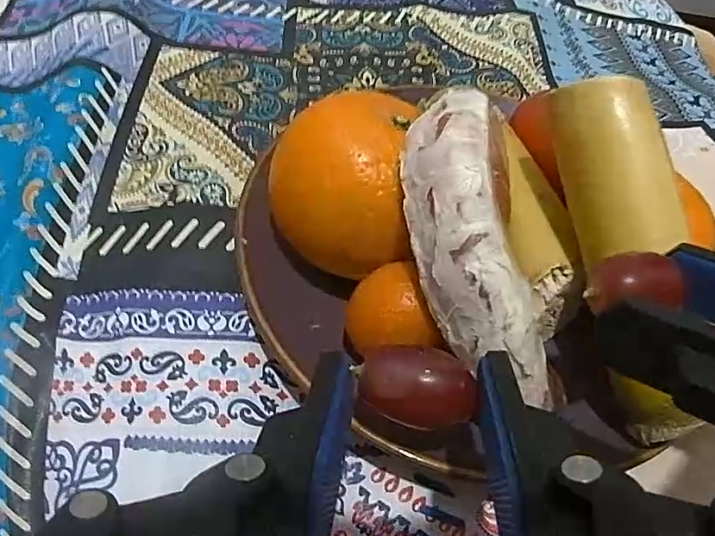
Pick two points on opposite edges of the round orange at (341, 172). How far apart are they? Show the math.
Actual size ≈ 5.8 cm
Opposite edges: (336, 274), (346, 91)
Size in the image = √((346 - 336)² + (274 - 91)²) = 183 px
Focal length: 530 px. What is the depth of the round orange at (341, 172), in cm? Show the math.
Distance = focal length · actual size / size in the image = 530 · 5.8 / 183 = 16.8 cm
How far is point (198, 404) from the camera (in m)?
0.144
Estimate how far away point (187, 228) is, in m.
0.184
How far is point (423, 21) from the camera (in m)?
0.315
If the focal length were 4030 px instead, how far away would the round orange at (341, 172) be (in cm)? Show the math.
Distance = focal length · actual size / size in the image = 4030 · 5.8 / 183 = 127.7 cm
